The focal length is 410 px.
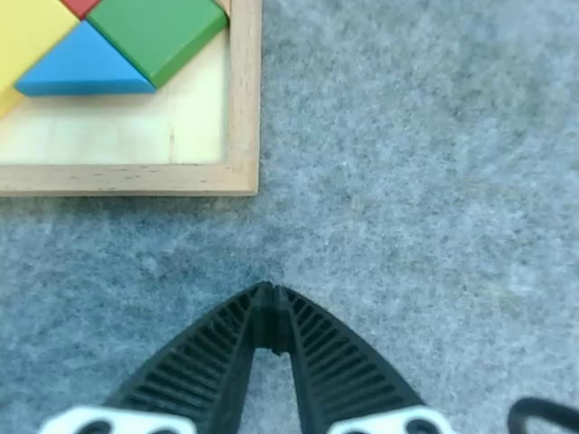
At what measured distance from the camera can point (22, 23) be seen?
142 mm

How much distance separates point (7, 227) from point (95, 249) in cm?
3.3

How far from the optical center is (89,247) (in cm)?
14.0

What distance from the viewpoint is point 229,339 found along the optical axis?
98 millimetres

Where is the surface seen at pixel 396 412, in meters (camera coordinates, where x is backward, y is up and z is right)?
(-0.076, -0.036, 0.018)

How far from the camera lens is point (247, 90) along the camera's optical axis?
0.451 feet

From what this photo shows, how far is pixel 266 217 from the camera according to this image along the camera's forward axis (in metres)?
0.139

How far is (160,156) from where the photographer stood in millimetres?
142

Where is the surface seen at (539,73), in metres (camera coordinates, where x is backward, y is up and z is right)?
(-0.142, 0.050, 0.083)

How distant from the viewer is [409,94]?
5.64 inches

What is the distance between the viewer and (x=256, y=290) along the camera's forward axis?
11.9 centimetres

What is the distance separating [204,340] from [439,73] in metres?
0.117

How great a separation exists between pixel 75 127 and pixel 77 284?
0.180 feet

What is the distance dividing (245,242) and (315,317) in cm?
4.4

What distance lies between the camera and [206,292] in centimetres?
13.6

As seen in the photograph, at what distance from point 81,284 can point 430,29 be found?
5.90 inches

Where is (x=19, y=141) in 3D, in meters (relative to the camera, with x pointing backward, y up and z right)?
(-0.144, 0.027, -0.098)

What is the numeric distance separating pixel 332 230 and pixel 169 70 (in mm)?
78
